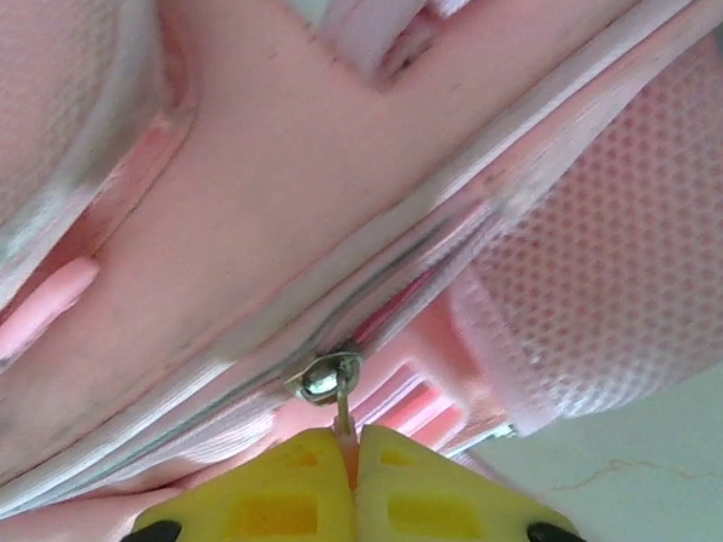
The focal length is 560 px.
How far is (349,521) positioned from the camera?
2.55 inches

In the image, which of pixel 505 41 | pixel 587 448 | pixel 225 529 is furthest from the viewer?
pixel 587 448

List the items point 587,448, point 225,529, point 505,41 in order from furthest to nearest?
1. point 587,448
2. point 505,41
3. point 225,529

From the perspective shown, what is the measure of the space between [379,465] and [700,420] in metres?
0.138

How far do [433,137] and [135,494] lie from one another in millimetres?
108

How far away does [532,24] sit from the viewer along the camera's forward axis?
0.296 feet

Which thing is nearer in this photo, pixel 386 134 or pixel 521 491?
pixel 386 134

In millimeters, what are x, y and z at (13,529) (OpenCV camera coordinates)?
(-87, 65, 137)

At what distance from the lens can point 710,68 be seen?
9.9 cm

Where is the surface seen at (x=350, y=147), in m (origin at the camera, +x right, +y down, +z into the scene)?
(-0.002, -0.022, 0.100)

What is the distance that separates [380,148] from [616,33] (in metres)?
0.041

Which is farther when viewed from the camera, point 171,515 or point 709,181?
point 709,181

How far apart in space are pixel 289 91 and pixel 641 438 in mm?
151

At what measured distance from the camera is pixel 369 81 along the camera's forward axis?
0.321 feet

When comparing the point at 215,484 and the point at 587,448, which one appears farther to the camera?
the point at 587,448

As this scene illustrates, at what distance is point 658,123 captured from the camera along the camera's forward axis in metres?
0.101

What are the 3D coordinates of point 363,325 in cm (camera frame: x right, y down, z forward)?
(0.0, 1.0, 10.6)

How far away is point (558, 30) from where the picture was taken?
0.294ft

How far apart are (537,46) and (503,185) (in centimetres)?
2.3

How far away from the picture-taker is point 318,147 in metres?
0.101

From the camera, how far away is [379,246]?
0.318ft

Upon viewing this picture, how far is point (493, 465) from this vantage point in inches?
7.35
